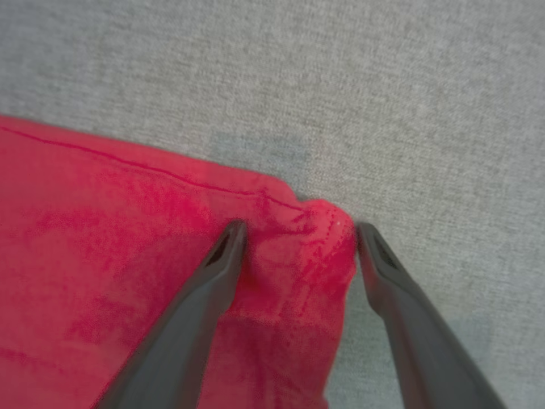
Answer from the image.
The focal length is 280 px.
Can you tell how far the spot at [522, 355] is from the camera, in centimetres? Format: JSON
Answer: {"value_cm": 10.9}
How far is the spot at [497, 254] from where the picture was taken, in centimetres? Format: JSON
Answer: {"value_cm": 10.3}
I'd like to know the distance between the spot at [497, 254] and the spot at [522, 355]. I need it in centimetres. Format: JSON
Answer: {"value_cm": 4.9}
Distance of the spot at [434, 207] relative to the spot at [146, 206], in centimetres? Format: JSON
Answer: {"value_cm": 10.3}
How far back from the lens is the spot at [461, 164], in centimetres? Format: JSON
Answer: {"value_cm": 9.9}
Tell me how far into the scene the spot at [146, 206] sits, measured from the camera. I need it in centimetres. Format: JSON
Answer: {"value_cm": 9.7}
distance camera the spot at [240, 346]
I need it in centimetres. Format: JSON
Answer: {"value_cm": 10.2}
